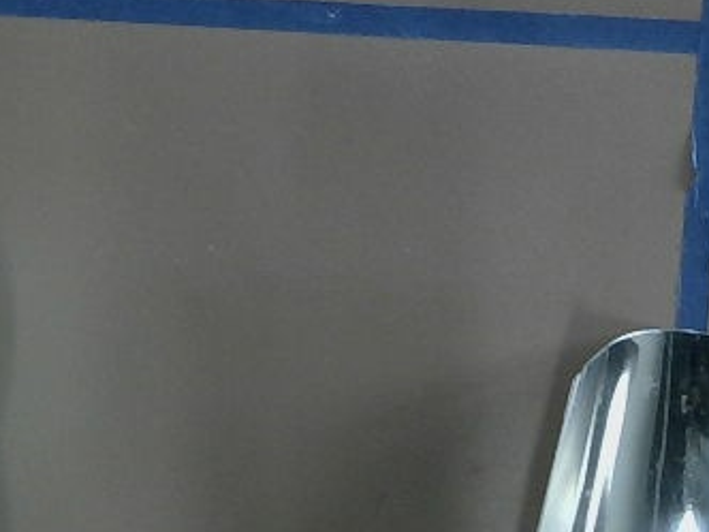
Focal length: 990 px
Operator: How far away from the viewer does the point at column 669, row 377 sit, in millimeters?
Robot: The point at column 669, row 377 is at a depth of 282 mm.
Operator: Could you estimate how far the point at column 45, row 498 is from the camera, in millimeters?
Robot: The photo places the point at column 45, row 498 at a depth of 336 mm.
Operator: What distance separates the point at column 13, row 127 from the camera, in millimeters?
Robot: From the viewpoint of this photo, the point at column 13, row 127 is 331 mm away.
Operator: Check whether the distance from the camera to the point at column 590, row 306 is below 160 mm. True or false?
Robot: False
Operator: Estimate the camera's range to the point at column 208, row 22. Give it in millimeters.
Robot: The distance from the camera to the point at column 208, row 22 is 317 mm.
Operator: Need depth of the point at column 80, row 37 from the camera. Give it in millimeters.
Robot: From the viewpoint of this photo, the point at column 80, row 37 is 325 mm away.
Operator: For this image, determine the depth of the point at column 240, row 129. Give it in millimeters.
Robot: From where the picture was taken, the point at column 240, row 129 is about 317 mm away.
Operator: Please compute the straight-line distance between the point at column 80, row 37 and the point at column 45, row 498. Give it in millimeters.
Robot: The vector from the point at column 80, row 37 to the point at column 45, row 498 has a length of 150 mm.
